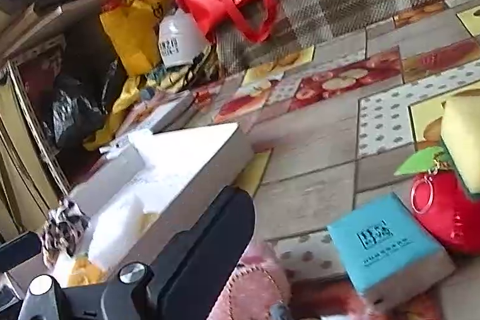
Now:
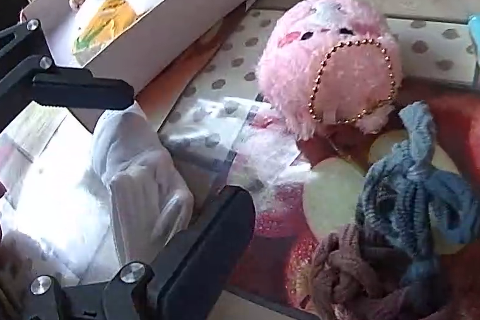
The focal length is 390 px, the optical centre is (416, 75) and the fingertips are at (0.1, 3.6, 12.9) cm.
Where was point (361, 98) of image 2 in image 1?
[262, 307]
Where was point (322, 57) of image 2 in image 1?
[228, 287]
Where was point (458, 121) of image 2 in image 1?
[338, 303]
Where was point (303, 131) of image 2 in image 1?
out of view
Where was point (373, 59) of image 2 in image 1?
[261, 280]
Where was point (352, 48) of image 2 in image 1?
[245, 276]
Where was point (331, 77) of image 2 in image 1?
[237, 299]
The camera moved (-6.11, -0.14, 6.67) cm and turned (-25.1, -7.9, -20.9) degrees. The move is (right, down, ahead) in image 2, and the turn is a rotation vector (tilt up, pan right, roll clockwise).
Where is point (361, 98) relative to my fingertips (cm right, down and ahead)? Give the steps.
Match in image 1: (262, 307)
Lens distortion: too large to triangulate
Estimated depth: about 15.2 cm
Right of the camera = (x - centre x) * depth / focal length = (361 - 416) * 15.2 / 390 = -2.1 cm
Down from the camera = (y - centre y) * depth / focal length = (98 - 75) * 15.2 / 390 = 0.9 cm
From the fingertips = (right, down, depth) - fingertips = (-2.1, 0.9, 15.2) - (0.1, 3.6, 12.9) = (-2.2, -2.7, 2.3) cm
If I closed now, would that point be between the fingertips? no
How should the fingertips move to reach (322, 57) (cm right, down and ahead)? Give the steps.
Match in image 1: (228, 287)
Lens distortion: too large to triangulate
Estimated depth: about 14.6 cm
Right of the camera = (x - centre x) * depth / focal length = (322 - 416) * 14.6 / 390 = -3.5 cm
Down from the camera = (y - centre y) * depth / focal length = (57 - 75) * 14.6 / 390 = -0.7 cm
From the fingertips = (right, down, depth) - fingertips = (-3.5, -0.7, 14.6) - (0.1, 3.6, 12.9) = (-3.6, -4.3, 1.7) cm
If I closed now, would that point be between the fingertips? no
